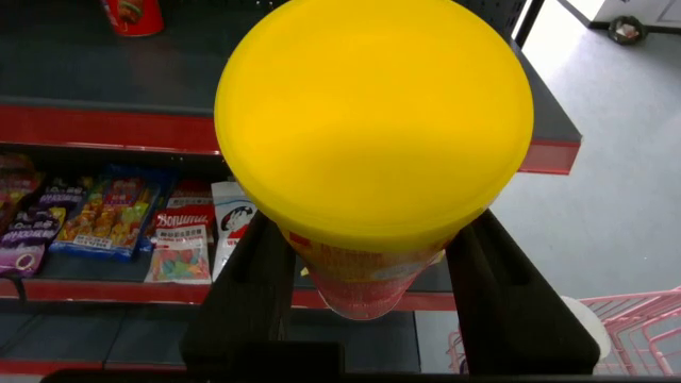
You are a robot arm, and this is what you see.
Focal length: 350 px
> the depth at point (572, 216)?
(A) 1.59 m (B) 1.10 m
(A)
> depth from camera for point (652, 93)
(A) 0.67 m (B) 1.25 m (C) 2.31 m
(C)
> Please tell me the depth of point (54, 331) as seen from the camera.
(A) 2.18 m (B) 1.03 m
(B)
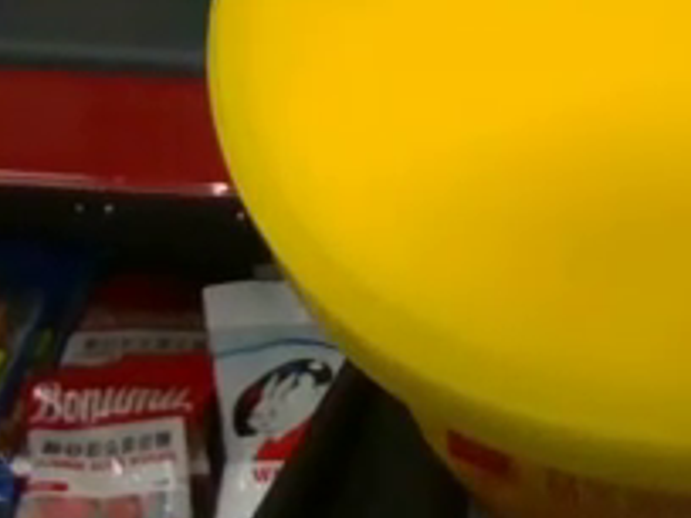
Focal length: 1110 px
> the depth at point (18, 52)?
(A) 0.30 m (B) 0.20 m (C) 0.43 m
(C)
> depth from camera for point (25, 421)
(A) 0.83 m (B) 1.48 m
(A)
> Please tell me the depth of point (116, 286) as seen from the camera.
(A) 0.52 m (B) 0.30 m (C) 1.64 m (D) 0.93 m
(D)
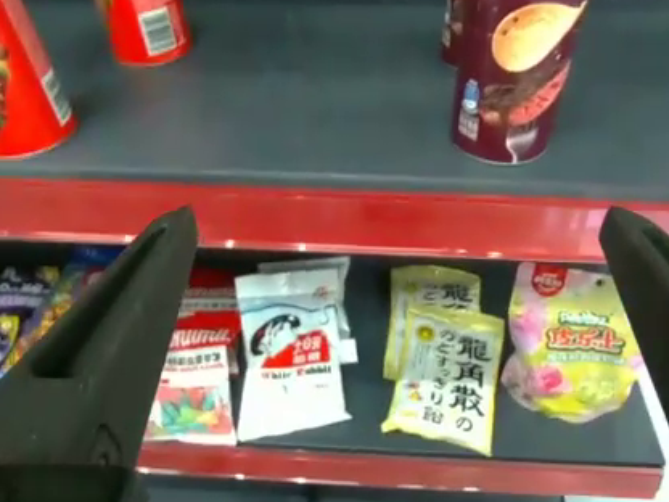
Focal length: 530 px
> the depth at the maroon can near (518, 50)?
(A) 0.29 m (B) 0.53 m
(A)
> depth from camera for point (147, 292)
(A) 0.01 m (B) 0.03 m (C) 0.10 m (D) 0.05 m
(C)
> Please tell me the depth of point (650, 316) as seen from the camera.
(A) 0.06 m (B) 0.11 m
(B)
